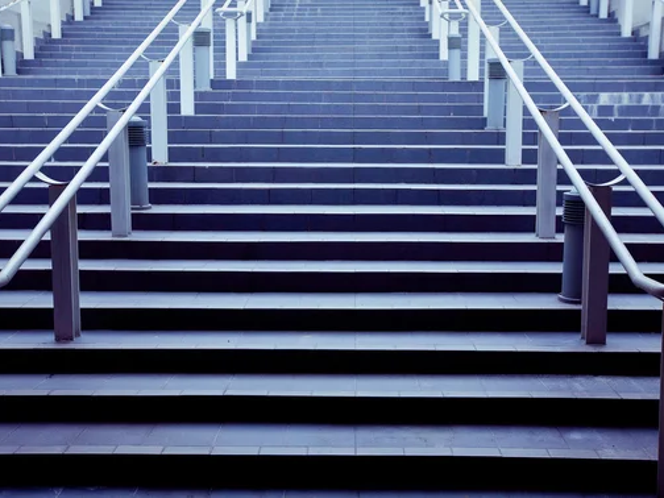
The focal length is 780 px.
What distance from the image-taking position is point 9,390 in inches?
155

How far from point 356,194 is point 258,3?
702cm

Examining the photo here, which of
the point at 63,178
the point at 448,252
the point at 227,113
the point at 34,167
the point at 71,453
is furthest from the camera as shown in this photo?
the point at 227,113

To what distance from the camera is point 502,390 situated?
393 centimetres

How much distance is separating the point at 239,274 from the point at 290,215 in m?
0.93

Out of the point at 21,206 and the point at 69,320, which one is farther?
the point at 21,206

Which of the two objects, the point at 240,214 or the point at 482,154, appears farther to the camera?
the point at 482,154

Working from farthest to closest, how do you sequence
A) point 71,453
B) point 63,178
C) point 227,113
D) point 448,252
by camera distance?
point 227,113 > point 63,178 > point 448,252 > point 71,453

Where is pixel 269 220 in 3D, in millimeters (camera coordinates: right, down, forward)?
(-458, -207, 5723)

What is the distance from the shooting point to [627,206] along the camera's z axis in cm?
612

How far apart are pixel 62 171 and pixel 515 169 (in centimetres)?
378

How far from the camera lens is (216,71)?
10247 mm

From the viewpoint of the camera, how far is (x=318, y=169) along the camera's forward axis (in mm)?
6540

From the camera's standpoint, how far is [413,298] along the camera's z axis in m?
4.79

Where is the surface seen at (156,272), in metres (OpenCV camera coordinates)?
(-1.11, 0.15, 4.94)

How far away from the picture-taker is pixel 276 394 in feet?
12.8

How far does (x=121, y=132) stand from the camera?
529 centimetres

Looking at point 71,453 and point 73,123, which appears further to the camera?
point 73,123

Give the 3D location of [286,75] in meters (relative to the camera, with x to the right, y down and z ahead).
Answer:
(-0.58, -2.22, 10.01)

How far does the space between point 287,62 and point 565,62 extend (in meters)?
3.62

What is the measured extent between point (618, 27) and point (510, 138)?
6.32 meters

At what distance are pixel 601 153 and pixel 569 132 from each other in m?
0.50

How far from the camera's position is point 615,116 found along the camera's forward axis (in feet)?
25.3
